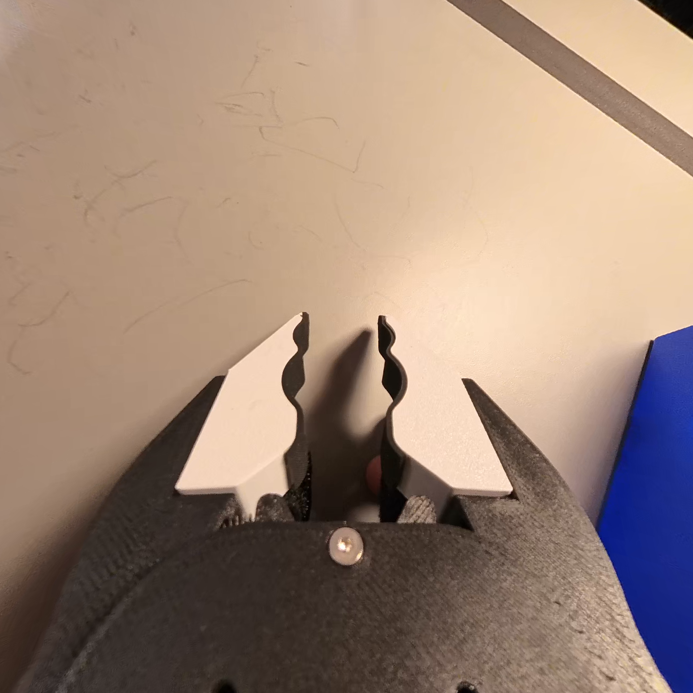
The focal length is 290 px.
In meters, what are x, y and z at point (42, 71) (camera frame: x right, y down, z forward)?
(-0.174, -0.157, 0.166)

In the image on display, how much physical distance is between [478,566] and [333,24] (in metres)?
0.33

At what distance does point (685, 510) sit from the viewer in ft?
0.41

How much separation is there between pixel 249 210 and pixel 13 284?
11.6 cm

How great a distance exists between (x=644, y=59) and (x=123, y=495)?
49.6 cm

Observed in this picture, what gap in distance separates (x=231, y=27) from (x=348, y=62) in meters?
0.08

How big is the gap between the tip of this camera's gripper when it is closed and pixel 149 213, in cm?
11.9

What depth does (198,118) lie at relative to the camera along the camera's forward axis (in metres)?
0.18

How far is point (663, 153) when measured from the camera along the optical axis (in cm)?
24.4

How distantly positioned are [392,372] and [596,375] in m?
0.15

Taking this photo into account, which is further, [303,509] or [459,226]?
[459,226]

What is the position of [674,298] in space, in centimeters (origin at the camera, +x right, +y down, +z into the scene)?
(23.1, -3.4, 20.5)

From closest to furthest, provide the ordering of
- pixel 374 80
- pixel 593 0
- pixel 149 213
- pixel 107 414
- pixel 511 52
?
pixel 107 414, pixel 149 213, pixel 374 80, pixel 511 52, pixel 593 0

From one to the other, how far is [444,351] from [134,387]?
0.516 feet

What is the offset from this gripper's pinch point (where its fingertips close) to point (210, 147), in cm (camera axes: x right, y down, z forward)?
(-7.9, -10.5, 1.9)

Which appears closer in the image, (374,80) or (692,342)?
(692,342)

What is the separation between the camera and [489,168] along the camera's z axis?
207 millimetres

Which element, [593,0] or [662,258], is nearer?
[662,258]

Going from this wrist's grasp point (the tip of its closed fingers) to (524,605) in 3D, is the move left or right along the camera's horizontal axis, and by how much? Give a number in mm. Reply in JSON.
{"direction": "right", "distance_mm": 29}

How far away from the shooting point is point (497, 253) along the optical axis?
0.620 ft

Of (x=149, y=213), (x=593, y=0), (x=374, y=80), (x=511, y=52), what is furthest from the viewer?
(x=593, y=0)

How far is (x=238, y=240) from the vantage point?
161mm

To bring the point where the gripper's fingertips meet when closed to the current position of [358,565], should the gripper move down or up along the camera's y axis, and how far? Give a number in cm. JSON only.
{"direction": "down", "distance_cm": 5.0}

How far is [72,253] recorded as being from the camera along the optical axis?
144 millimetres

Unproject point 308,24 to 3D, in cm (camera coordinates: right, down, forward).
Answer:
(-2.8, -23.5, 21.2)

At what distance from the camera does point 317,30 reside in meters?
0.21

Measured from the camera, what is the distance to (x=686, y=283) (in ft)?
0.69
